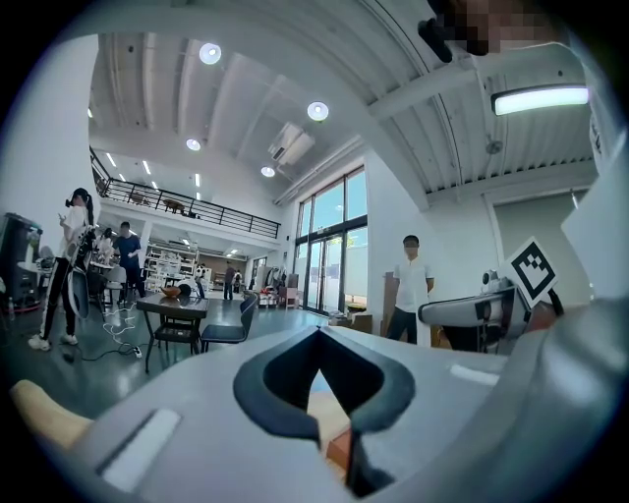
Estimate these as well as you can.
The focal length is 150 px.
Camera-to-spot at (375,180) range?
About 3.08 metres
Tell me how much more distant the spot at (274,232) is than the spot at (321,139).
About 2.34 metres
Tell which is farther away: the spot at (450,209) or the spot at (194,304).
The spot at (450,209)
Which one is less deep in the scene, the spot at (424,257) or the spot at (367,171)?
The spot at (424,257)
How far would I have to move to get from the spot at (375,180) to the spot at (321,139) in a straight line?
About 2.38 metres
